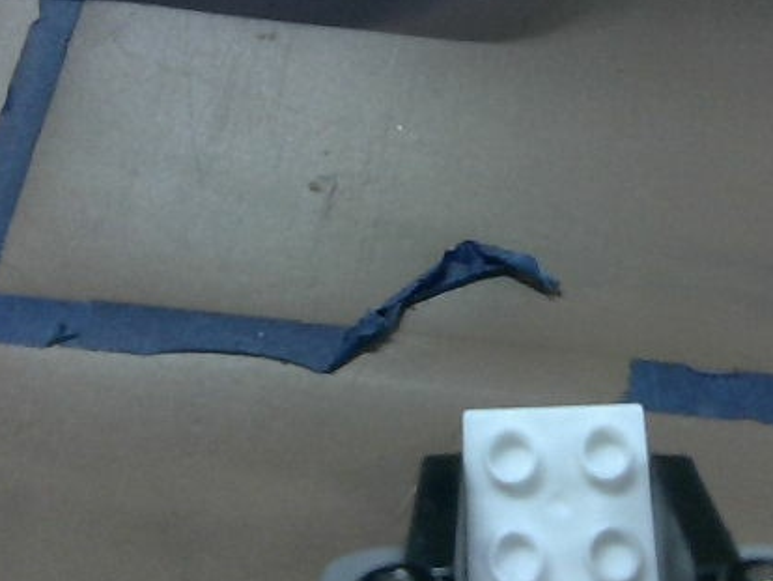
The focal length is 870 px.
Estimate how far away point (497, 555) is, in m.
0.141
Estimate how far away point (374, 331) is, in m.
0.173
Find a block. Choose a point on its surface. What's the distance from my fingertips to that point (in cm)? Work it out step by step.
Where the fingertips would meet: at (556, 510), depth ≈ 16.0 cm
Block: at (557, 486), depth ≈ 14.5 cm
Forward = object depth - fingertip depth = 14.5 - 16.0 = -1.5 cm
Right of the fingertips ≈ -0.1 cm
Down from the fingertips ≈ -0.9 cm
Distance = √(forward² + right² + down²) = √((-1.5)² + (-0.1)² + (-0.9)²) = 1.8 cm
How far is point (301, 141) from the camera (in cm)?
19.0
